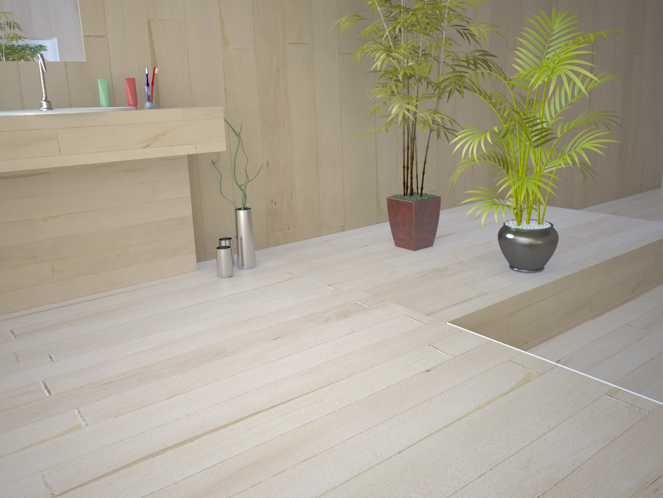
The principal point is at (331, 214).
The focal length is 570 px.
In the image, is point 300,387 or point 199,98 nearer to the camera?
point 300,387

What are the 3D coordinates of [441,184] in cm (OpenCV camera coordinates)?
(75, -21, 393)

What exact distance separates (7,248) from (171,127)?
2.66 ft

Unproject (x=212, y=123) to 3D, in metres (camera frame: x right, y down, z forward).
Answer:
(-0.47, -0.36, 2.27)

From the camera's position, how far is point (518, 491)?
1.16 metres

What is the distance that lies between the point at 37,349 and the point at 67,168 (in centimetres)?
76

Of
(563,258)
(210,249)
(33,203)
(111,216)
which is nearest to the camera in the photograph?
(33,203)

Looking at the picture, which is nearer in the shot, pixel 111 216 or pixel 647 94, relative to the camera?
pixel 111 216

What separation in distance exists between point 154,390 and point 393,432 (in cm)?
70

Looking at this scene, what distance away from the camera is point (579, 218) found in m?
3.56

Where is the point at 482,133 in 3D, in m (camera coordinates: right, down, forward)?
(1.08, -0.58, 4.11)

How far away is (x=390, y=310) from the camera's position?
85.3 inches

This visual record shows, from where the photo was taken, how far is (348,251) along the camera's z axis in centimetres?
301

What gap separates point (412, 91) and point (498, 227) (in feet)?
3.31

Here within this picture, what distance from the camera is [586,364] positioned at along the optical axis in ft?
7.37

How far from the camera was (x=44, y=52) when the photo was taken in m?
2.35

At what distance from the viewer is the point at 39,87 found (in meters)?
2.36

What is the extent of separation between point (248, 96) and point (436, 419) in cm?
200

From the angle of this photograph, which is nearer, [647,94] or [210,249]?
[210,249]

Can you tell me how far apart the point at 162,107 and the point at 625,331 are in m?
2.33

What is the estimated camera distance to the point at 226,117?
2.88m

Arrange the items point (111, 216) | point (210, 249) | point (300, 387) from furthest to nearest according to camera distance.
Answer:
point (210, 249)
point (111, 216)
point (300, 387)

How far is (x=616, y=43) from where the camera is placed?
506 centimetres
